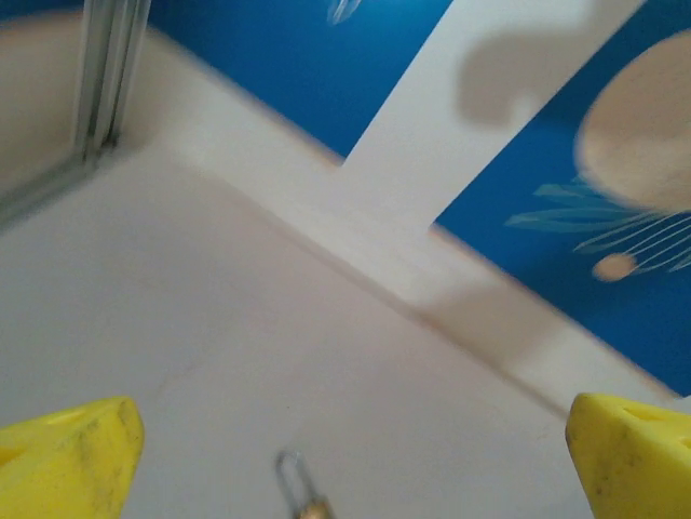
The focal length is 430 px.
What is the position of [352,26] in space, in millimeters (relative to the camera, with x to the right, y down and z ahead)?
(6, -219, 397)

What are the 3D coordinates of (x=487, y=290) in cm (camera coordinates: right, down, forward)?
(17.8, 4.0, 53.5)

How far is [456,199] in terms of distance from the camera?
0.475m

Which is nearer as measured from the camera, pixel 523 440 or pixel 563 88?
pixel 563 88

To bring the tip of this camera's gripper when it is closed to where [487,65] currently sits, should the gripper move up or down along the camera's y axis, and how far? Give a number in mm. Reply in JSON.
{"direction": "up", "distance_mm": 213}

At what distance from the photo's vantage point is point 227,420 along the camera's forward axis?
37.0cm

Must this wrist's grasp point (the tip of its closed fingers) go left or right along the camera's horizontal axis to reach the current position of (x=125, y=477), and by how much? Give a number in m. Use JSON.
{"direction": "left", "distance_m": 0.048}

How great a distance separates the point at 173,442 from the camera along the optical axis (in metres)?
0.337

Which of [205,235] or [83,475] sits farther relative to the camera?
[205,235]

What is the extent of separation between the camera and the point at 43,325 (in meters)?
0.343

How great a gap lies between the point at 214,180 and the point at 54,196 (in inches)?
6.97

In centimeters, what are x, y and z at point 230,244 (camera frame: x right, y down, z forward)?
(-13.6, -1.6, 49.8)

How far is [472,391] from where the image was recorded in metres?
0.549

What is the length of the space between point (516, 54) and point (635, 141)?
0.140m

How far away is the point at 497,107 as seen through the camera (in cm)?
40.8

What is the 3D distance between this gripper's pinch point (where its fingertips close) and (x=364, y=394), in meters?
0.385

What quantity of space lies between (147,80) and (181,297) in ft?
0.851

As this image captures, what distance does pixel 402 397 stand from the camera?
485 mm

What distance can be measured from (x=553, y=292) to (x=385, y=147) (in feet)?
0.882

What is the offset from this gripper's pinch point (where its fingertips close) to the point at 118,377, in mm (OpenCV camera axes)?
(-189, 63, 253)

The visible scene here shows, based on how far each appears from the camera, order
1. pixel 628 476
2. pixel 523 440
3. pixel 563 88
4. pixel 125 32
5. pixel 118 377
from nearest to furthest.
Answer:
pixel 628 476, pixel 118 377, pixel 563 88, pixel 125 32, pixel 523 440

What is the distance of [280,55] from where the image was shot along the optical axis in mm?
430

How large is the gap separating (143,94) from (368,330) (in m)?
0.389

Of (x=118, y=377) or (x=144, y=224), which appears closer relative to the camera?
(x=118, y=377)

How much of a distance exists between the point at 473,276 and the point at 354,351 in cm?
17.5

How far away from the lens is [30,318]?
341 mm

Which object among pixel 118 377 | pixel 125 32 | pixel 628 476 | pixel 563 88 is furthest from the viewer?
pixel 125 32
